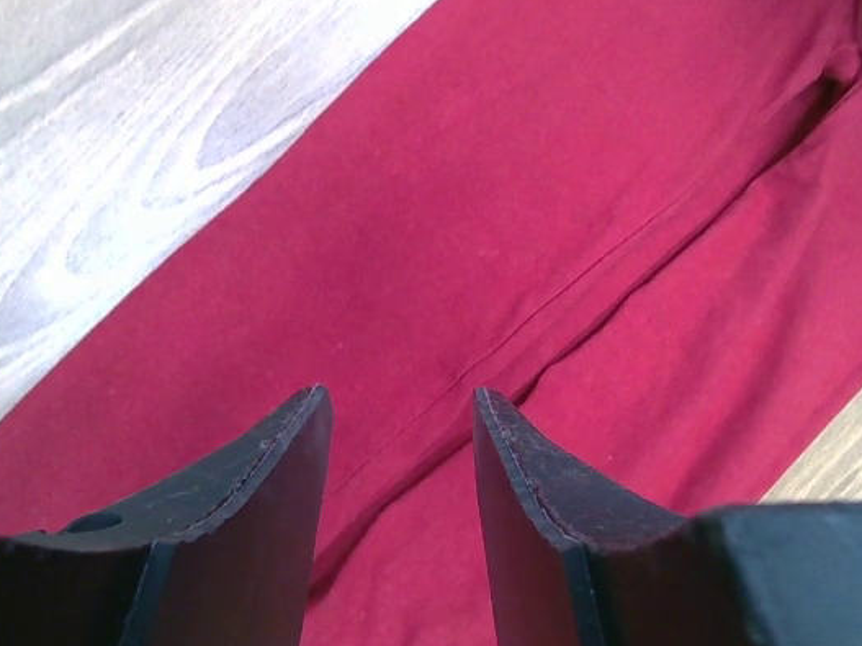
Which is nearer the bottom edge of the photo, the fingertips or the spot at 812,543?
The spot at 812,543 is closer to the bottom edge than the fingertips.
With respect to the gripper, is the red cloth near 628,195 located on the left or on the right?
Pretty sure it's right.
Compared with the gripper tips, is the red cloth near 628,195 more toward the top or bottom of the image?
The red cloth near 628,195 is closer to the top edge than the gripper tips.
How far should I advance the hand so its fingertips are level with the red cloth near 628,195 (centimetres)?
12 cm ahead.
